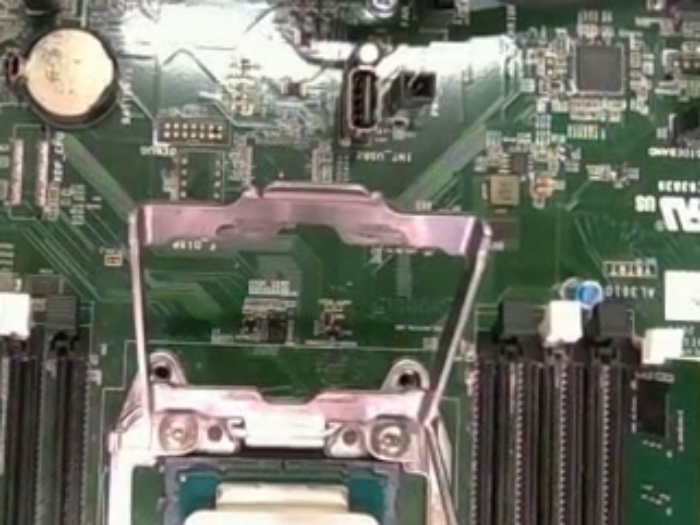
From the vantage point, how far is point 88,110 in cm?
18.6

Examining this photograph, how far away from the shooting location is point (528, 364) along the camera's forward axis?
0.198 m

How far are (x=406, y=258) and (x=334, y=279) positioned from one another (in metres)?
0.017

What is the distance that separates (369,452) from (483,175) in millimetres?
68

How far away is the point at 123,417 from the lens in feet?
0.609

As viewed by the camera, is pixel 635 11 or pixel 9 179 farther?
pixel 635 11

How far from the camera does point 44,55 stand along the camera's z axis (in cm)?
18.5

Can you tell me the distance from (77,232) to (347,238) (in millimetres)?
73

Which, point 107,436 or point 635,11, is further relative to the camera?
point 635,11

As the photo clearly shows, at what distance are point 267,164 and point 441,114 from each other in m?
0.042

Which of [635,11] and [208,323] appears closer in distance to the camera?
[208,323]

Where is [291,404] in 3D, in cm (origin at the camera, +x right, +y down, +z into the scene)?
(-1.3, 3.1, 18.8)

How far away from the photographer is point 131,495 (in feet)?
0.608

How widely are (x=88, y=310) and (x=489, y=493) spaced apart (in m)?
0.098

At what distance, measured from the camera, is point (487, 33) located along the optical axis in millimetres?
207

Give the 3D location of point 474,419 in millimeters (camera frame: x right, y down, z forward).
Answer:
(27, 35, 199)

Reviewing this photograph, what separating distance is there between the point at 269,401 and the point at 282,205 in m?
0.063

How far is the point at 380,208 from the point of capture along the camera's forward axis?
5.68 inches

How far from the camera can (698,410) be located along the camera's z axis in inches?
6.88

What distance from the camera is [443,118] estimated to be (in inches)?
8.05

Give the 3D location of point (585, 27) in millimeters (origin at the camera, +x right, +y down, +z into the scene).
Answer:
(55, -56, 211)
